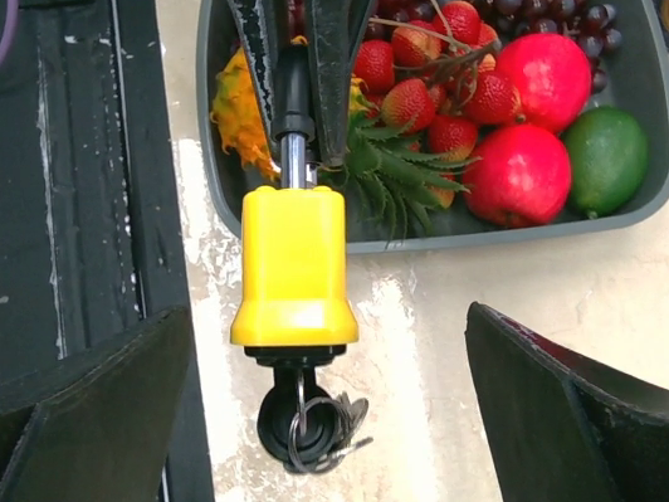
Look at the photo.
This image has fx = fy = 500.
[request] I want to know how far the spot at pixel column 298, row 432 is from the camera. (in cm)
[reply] Around 11.8 cm.
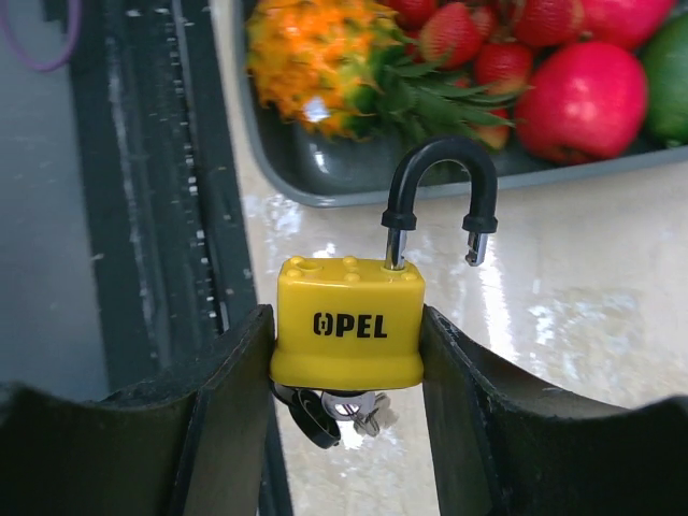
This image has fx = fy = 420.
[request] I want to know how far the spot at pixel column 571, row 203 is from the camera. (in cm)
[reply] Around 32.3 cm.
